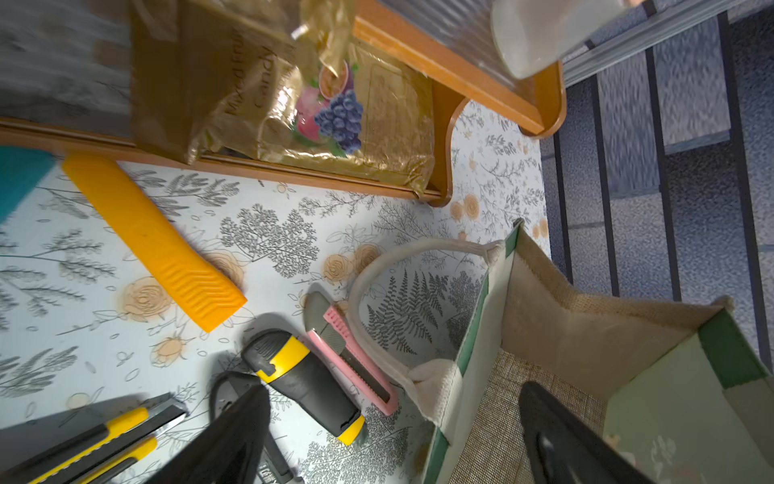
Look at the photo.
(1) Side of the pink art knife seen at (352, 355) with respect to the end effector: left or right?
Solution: That's left.
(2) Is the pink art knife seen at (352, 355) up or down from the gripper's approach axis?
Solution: It's down in the gripper's frame.
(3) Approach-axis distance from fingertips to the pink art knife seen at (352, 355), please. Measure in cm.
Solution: Approximately 13.7 centimetres.
